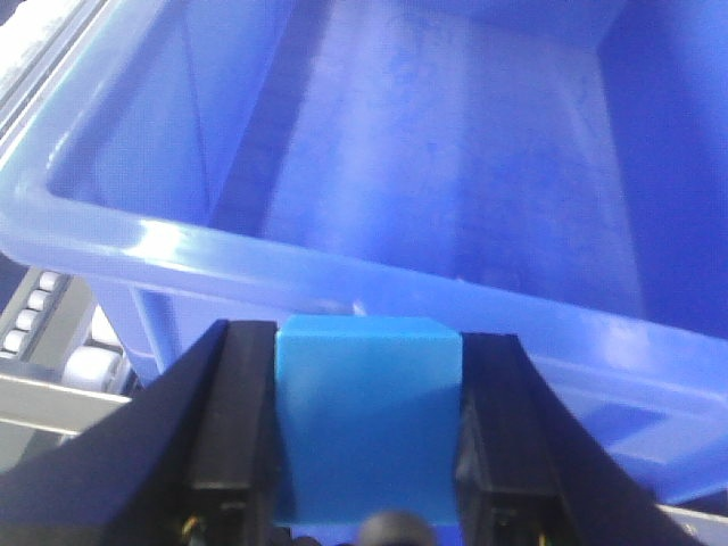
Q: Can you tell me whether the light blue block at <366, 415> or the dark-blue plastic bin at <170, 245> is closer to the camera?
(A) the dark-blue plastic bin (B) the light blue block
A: (B)
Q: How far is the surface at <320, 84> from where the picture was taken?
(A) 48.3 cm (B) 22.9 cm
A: (A)
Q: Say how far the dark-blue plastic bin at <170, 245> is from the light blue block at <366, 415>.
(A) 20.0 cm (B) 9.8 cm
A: (B)
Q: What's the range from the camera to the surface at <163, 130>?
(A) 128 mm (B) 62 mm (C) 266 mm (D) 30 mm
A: (C)
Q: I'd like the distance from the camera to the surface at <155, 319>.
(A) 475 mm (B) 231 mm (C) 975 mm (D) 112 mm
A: (B)
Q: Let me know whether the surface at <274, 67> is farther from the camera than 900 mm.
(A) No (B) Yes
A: (A)
